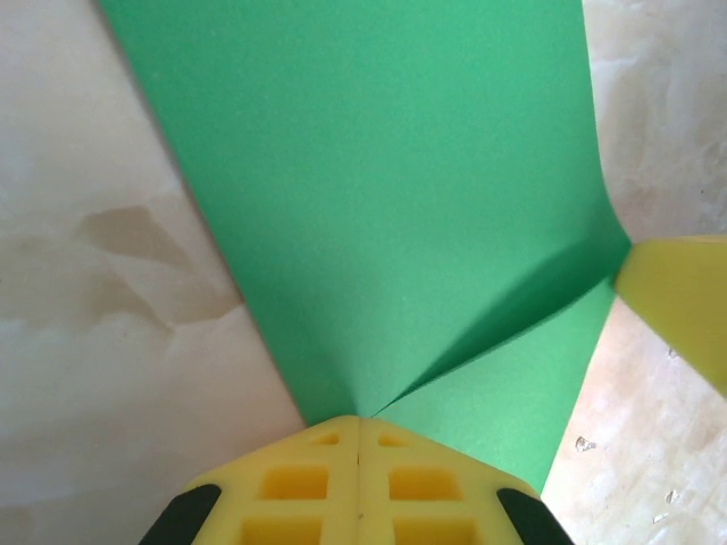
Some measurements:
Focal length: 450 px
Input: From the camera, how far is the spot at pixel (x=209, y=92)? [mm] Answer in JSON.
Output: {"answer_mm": 67}
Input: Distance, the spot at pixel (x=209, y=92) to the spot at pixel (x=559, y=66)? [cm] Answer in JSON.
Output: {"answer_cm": 7.9}
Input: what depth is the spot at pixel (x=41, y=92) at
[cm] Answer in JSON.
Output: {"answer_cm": 5.8}
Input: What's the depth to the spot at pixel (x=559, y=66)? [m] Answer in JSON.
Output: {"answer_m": 0.101}
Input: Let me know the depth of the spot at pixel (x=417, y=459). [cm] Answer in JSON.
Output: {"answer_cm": 7.2}
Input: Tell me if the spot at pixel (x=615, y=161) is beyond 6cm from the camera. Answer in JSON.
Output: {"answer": true}
